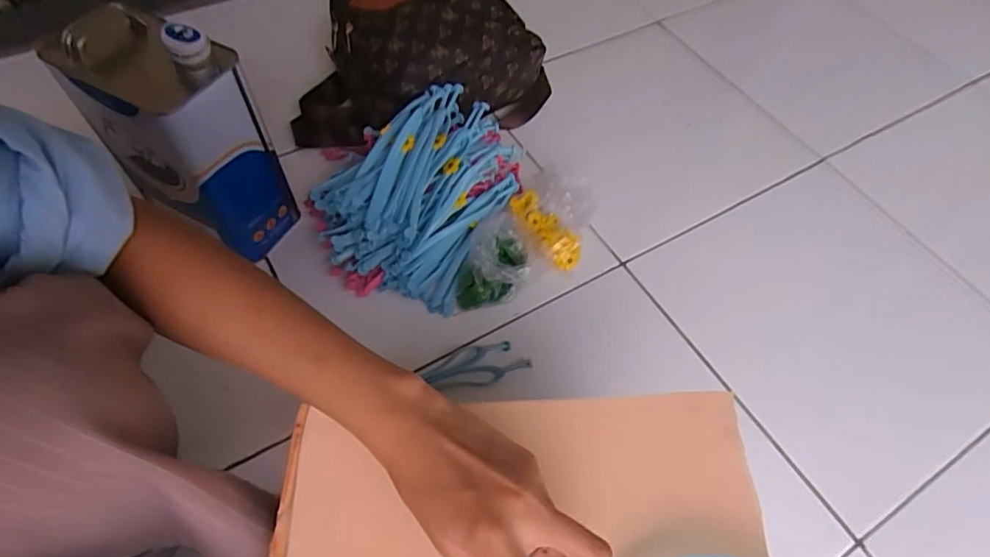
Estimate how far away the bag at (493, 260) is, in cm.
67.9
